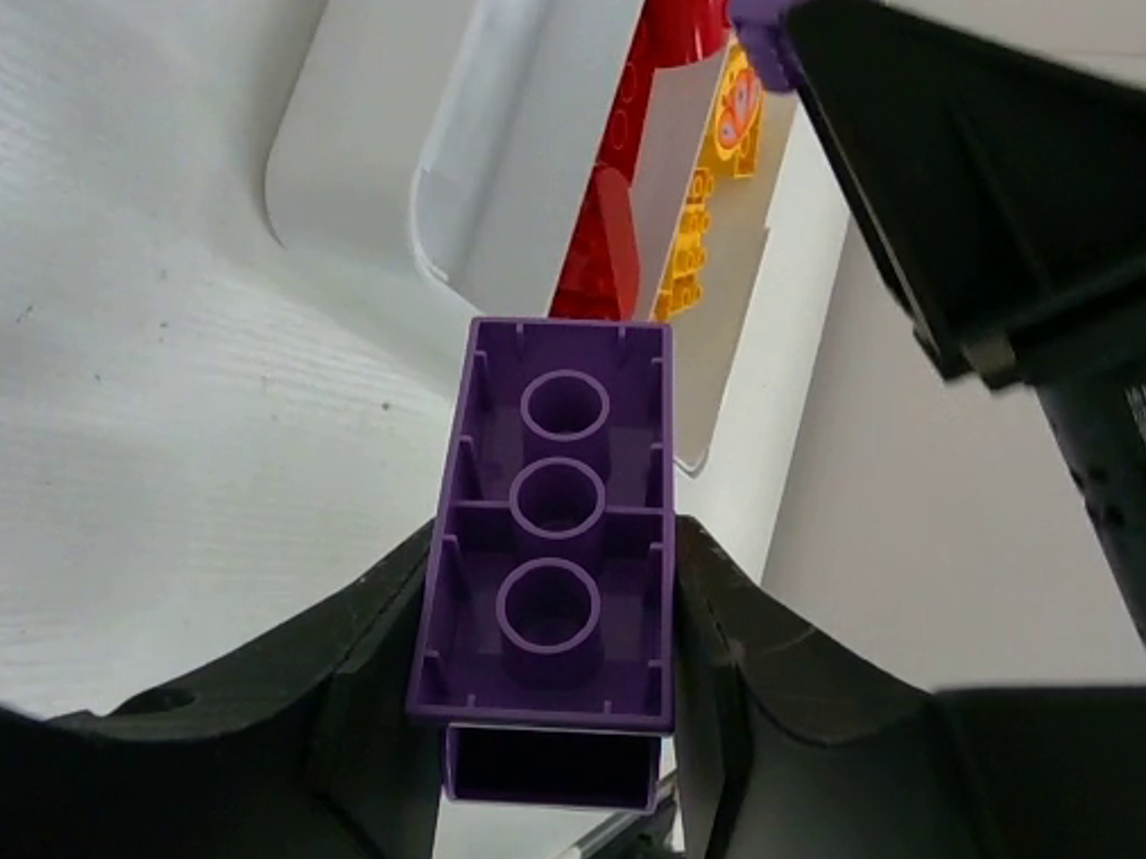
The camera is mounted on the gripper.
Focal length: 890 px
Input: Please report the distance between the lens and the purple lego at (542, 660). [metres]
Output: The camera sees the purple lego at (542, 660) at a depth of 0.107 metres.
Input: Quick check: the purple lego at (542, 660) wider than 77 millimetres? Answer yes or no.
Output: No.
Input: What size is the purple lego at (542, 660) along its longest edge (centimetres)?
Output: The actual length of the purple lego at (542, 660) is close to 7.3 centimetres.
